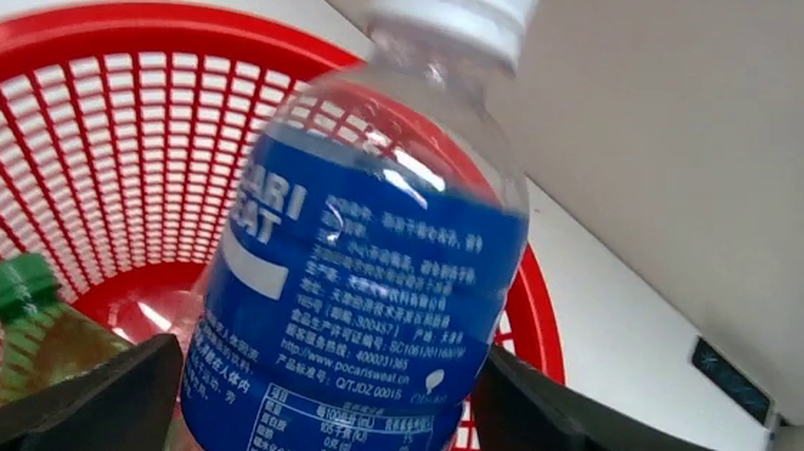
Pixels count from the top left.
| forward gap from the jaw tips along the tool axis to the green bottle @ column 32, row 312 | 0.06m |
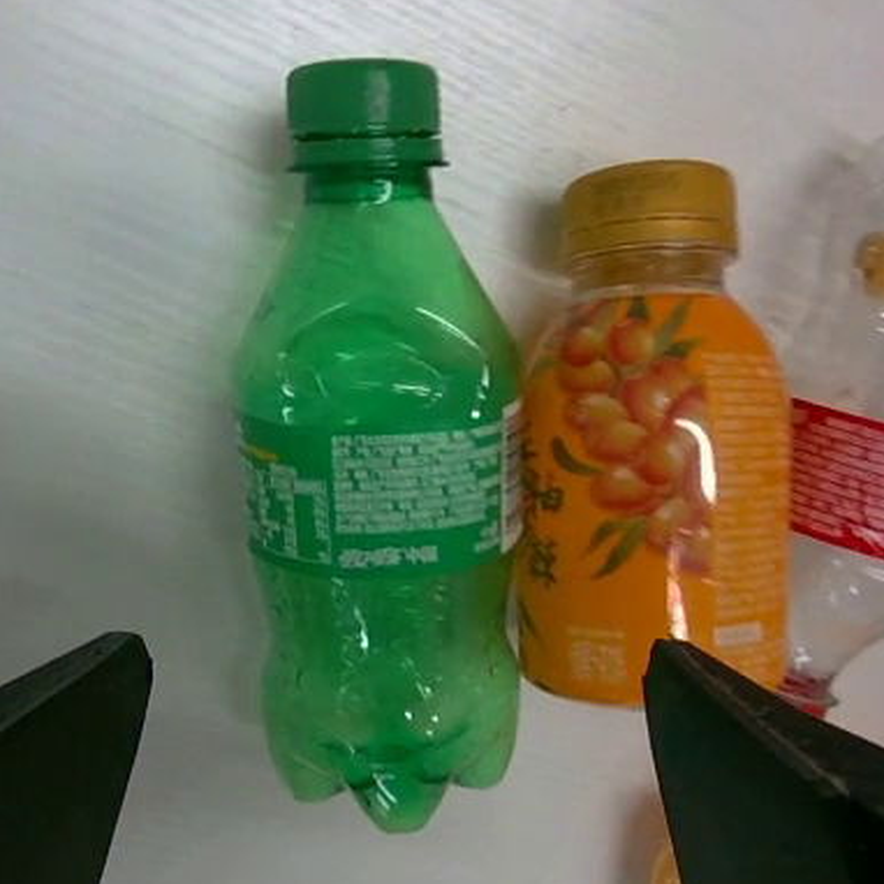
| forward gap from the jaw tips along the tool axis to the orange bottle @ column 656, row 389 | 0.06m |
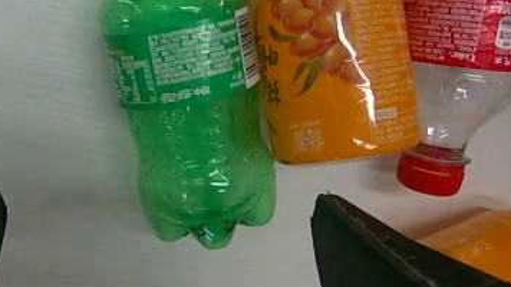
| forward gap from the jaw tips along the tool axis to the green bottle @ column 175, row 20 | 0.08m |
